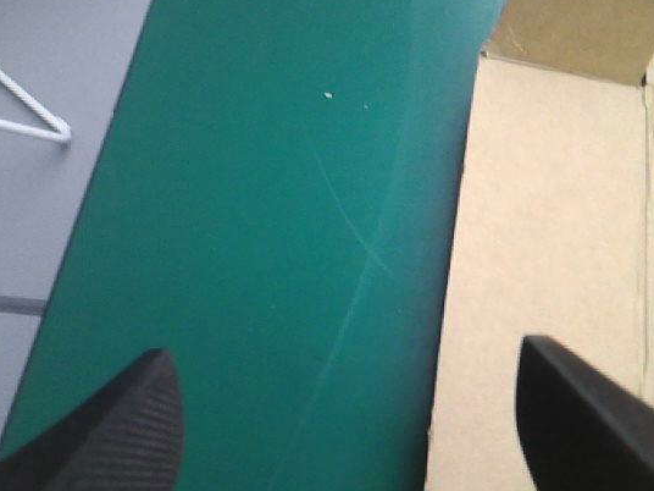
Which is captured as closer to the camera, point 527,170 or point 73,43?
point 527,170

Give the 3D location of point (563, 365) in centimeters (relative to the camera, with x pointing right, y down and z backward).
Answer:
(4.0, 2.0, -10.2)

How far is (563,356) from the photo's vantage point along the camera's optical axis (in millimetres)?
105

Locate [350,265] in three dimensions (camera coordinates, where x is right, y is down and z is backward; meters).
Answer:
(0.014, 0.012, -0.349)

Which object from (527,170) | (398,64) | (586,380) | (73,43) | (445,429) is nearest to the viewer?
(586,380)

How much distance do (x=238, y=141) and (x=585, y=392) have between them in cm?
32.7

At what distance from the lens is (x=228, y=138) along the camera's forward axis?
1.291 ft

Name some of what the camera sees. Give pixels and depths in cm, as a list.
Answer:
- box (553,209): 33.0 cm

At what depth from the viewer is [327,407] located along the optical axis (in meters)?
0.327

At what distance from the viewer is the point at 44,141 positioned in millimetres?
416

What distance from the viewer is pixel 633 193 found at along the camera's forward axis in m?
0.329

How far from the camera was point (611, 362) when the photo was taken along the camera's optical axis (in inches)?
11.88

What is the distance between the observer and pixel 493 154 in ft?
1.085

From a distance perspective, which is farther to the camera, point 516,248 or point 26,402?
point 26,402

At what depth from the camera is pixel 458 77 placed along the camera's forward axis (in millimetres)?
375

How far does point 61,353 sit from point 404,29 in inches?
11.61

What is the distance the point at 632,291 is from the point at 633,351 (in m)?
0.031

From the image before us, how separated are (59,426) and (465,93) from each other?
0.329 m
